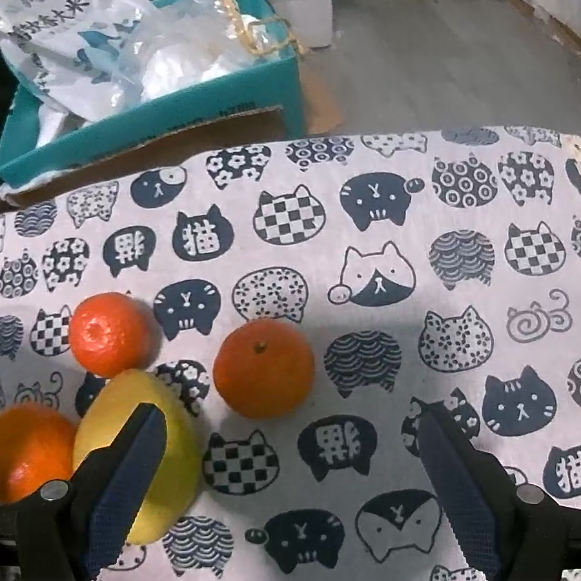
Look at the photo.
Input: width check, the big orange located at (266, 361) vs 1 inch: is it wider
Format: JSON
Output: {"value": true}
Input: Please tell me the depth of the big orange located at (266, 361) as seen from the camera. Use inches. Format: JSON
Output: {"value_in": 6.7}
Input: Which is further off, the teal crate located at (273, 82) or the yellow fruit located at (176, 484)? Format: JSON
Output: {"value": "teal crate"}
